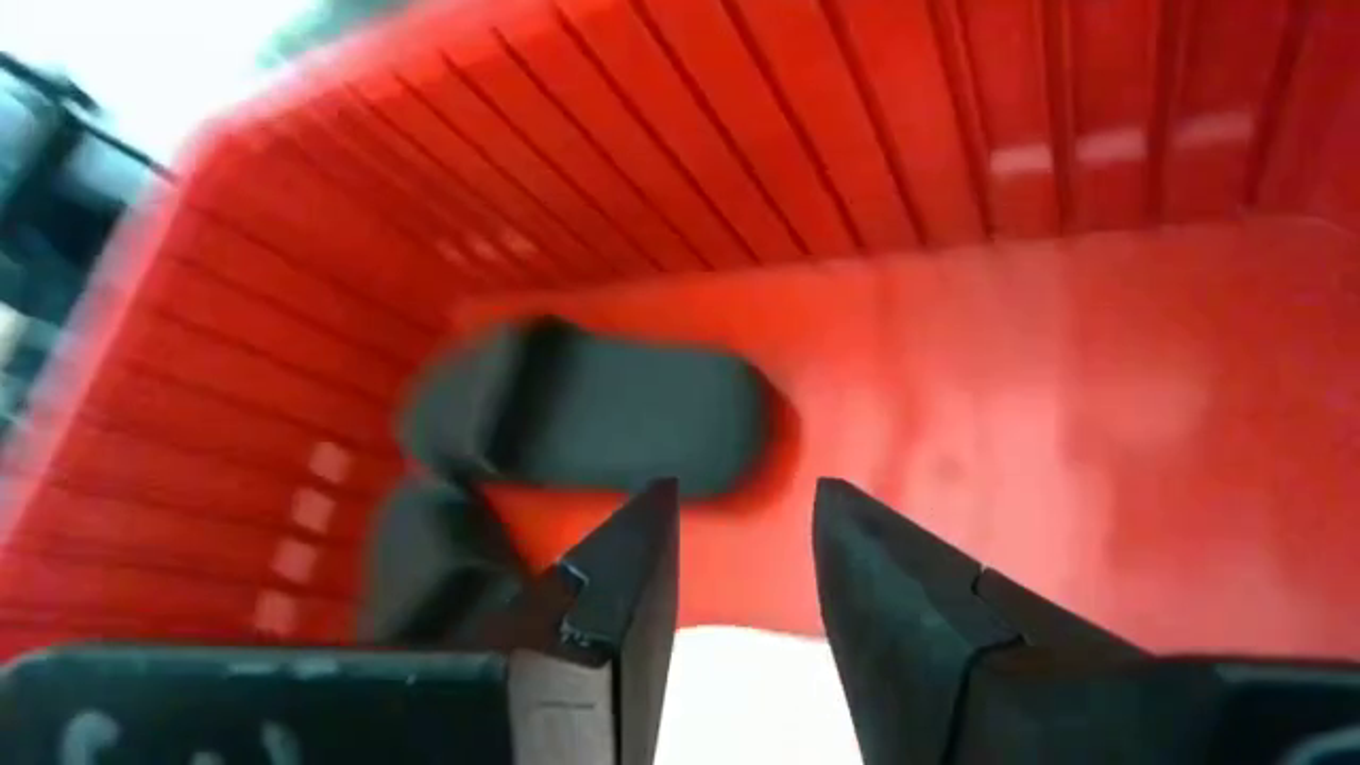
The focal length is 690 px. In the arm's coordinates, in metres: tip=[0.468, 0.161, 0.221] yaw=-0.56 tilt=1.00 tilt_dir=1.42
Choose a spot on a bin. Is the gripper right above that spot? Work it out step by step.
Bin: at (993, 205)
Spot straight below the gripper: (1008, 674)
Gap right in the picture ≈ 0.044 m, after correcting for the viewing angle (in raw pixels, the point is left of the landing spot)
Gap up in the picture ≈ 0.188 m
Picture right, in the arm's axes = (cos(yaw), sin(yaw)) = (cos(-0.56), sin(-0.56)) = (0.847, -0.531)
Picture up, in the arm's axes = (-sin(yaw), cos(yaw)) = (0.531, 0.847)
Move = gap right · picture right + gap up · picture up = 0.044 · (0.847, -0.531) + 0.188 · (0.531, 0.847) = (0.137, 0.136) m
New position = tip + move = (0.468, 0.161) + (0.137, 0.136) = (0.605, 0.297) m
Distance to move = √(0.137² + 0.136²) = 0.193 m
Lined up (within 0.02 m)? 0.193 ≥ 0.02, so no
